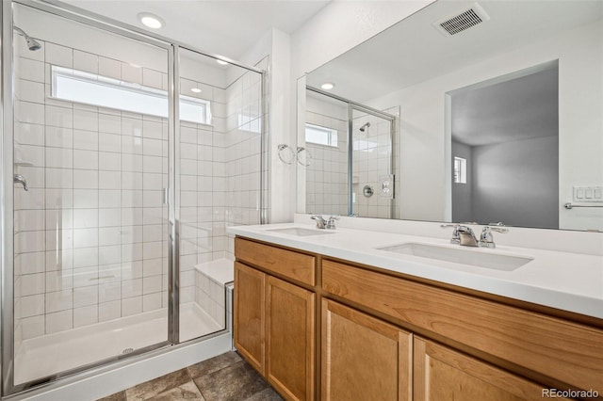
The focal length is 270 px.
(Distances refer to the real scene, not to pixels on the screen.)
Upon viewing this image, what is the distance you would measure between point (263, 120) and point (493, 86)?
65.2 inches

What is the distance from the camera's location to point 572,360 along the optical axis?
53cm

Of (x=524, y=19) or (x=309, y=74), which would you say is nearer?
(x=524, y=19)

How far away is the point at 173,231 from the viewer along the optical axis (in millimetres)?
1896

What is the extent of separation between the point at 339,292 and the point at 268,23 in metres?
2.11

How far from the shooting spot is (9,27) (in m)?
1.37

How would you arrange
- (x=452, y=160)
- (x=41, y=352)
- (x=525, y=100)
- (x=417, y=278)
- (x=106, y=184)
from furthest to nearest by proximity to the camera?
(x=106, y=184) → (x=41, y=352) → (x=452, y=160) → (x=525, y=100) → (x=417, y=278)

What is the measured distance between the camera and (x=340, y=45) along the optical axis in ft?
6.04

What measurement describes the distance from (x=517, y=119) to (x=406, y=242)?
26.2 inches

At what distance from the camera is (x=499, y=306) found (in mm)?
621

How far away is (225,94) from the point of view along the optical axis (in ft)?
8.13

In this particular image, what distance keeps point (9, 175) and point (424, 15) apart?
2288 mm

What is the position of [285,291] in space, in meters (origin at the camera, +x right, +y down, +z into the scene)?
(-0.07, 0.43, 1.28)

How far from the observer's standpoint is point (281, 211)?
2.25 metres

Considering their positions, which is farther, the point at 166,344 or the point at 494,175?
the point at 166,344

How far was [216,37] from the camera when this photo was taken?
2305 millimetres

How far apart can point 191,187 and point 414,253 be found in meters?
1.76

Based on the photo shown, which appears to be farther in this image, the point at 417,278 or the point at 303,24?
the point at 303,24

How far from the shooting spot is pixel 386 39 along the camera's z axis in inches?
61.4

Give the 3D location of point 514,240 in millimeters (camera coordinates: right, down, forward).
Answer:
(860, 161, 1080)

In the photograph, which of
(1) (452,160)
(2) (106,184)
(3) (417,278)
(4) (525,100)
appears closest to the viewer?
(3) (417,278)

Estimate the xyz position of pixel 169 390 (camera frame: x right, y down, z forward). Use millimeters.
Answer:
(-750, 1076, 1520)

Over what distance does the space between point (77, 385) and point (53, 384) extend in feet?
0.36
